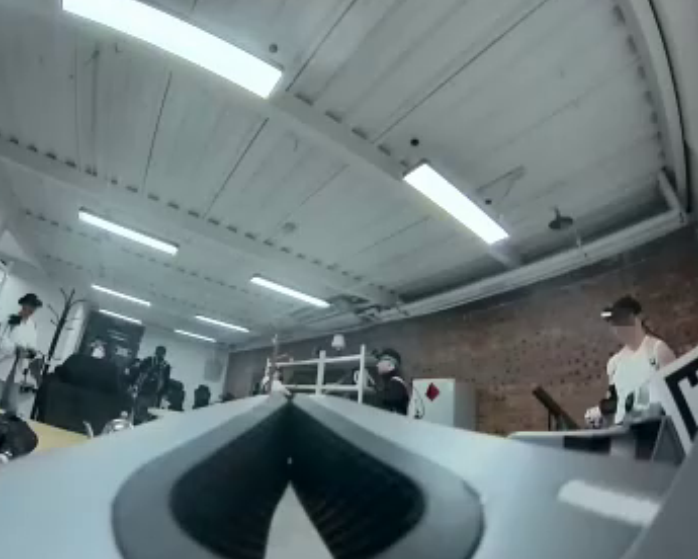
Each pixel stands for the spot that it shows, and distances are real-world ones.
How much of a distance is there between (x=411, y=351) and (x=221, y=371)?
3.442 m

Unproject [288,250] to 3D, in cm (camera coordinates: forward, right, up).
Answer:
(343.6, -69.0, 33.5)

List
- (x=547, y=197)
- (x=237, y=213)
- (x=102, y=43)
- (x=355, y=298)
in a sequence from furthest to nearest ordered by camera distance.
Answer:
1. (x=355, y=298)
2. (x=237, y=213)
3. (x=547, y=197)
4. (x=102, y=43)

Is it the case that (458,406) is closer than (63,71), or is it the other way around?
(63,71)

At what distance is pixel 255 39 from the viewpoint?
4.229 ft

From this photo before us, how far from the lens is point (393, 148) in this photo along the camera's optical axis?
2021 millimetres

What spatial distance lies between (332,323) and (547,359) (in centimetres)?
298.4

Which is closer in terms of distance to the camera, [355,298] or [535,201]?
[535,201]

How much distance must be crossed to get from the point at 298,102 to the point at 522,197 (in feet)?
6.432

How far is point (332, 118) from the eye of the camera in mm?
1787

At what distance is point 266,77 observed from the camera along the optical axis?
3.845ft

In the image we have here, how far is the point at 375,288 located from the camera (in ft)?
13.940

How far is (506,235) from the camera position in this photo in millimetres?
2326

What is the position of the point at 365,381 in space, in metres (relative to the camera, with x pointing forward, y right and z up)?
(3.802, 0.221, -1.279)

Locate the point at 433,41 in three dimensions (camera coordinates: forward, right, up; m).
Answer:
(1.327, 0.488, 1.206)

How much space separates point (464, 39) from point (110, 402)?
8.394 feet

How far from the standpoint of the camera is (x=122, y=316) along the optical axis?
4.329 metres

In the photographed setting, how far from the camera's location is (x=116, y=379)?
1.212 metres

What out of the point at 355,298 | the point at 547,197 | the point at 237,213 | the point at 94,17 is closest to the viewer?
the point at 94,17

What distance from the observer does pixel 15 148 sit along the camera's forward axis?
5.491ft

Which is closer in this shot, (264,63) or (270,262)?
(264,63)

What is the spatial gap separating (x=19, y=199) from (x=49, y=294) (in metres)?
1.809

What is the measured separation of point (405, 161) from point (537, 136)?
926 millimetres
